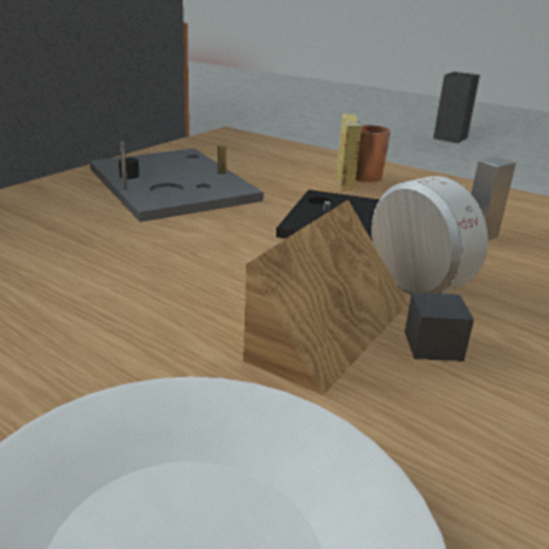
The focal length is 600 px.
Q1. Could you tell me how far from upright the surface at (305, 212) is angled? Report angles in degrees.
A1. About 89 deg.

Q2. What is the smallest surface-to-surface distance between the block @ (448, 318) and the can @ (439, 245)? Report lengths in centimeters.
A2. About 2.4 centimeters.

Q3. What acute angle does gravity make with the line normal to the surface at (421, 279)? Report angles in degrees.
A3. About 90 deg.

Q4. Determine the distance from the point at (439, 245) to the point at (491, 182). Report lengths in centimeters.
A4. About 14.4 centimeters.

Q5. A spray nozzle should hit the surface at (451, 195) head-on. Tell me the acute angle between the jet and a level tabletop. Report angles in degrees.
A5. About 66 deg.

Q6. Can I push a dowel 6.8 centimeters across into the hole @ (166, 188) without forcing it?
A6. No.

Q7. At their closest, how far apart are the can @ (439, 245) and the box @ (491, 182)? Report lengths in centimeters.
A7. About 9.4 centimeters.

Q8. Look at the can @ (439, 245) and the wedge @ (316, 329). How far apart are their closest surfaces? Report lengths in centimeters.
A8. About 0.9 centimeters.

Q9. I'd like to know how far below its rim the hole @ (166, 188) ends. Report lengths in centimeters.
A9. About 0.4 centimeters.

